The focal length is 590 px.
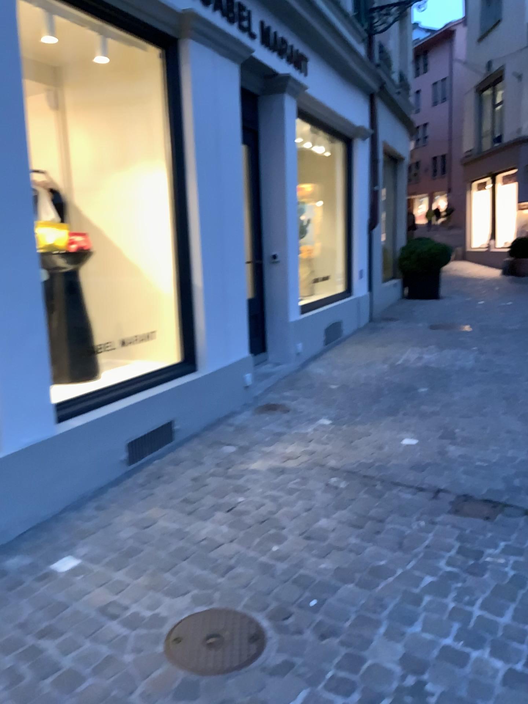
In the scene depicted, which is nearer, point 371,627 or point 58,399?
point 371,627

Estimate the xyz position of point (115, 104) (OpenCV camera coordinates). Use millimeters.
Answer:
(-1020, -1659, 4078)

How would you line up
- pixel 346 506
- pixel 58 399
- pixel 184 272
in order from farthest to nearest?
1. pixel 184 272
2. pixel 58 399
3. pixel 346 506

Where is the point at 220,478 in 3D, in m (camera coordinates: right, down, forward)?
(-0.23, 0.73, 3.19)

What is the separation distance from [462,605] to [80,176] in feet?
12.1

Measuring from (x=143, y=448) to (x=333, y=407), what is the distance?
4.99 feet

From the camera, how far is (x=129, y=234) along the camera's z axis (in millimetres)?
4199

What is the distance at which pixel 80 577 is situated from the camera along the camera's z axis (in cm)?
230

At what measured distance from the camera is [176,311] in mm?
4117

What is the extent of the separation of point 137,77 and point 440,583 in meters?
3.58

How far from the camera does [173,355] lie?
425 cm

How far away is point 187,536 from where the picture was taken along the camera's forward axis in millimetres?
2607

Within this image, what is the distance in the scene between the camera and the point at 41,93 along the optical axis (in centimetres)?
429

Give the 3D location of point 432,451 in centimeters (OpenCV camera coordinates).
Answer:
(100, 64, 351)

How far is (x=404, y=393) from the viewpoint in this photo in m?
4.69

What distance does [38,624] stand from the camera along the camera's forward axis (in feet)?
6.66

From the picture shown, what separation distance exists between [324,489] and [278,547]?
598 mm

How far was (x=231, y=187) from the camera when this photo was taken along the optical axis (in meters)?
4.32

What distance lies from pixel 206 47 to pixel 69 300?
1.95 m

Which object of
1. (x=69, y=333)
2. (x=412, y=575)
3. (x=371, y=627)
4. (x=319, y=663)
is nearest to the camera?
(x=319, y=663)

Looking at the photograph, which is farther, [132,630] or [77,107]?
[77,107]

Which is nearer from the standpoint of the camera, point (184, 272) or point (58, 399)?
point (58, 399)

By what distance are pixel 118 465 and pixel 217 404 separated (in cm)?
105
